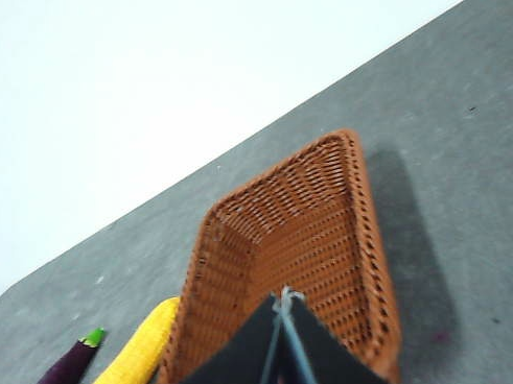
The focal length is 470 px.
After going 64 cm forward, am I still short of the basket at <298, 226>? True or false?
False.
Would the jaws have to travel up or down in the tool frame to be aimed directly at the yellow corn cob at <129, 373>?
Down.
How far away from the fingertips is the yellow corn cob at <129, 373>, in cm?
38.2 cm.
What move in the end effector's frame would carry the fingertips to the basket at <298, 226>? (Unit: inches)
Right 0.5 in, down 4.6 in and forward 13.2 in.
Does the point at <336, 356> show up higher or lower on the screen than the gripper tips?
Lower.
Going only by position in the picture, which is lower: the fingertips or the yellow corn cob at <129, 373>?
The yellow corn cob at <129, 373>.
